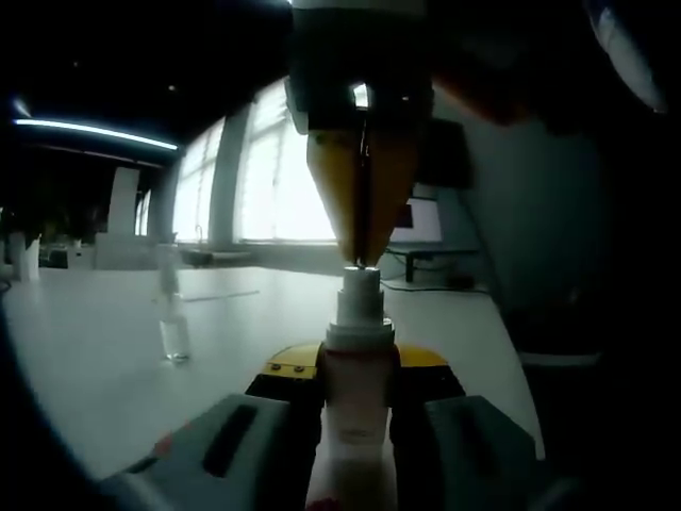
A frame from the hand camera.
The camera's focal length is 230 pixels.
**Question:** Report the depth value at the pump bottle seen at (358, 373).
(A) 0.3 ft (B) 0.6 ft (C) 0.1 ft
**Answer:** A

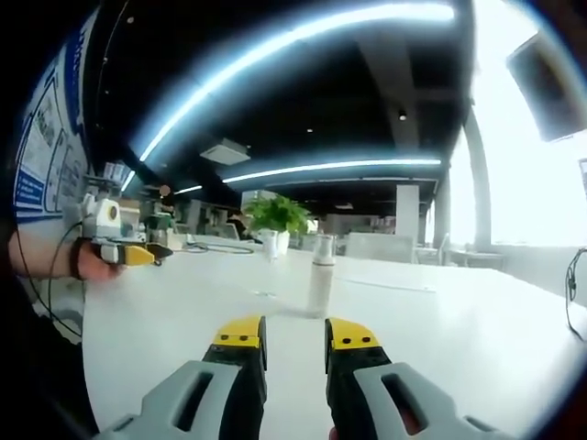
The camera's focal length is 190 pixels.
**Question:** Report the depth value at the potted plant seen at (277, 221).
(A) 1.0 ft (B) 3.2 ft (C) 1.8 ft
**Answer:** B

